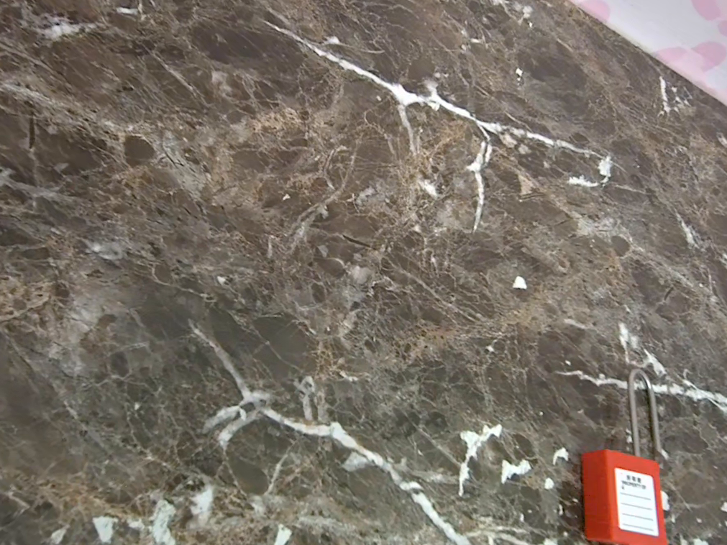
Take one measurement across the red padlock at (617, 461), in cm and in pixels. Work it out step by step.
True span ≈ 3.8 cm
Edge pixels: (583, 464), (650, 459)
Apparent span = sqrt((650 - 583)^2 + (464 - 459)^2) = 67 px
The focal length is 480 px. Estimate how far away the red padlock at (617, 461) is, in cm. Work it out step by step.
Depth = focal length * true span / apparent span = 480 * 3.8 / 67 = 27.2 cm
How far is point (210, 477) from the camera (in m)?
0.220
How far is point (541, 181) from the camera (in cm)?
35.1
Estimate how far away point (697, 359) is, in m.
0.346
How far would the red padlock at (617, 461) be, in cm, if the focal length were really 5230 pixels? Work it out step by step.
Depth = focal length * true span / apparent span = 5230 * 3.8 / 67 = 296.6 cm
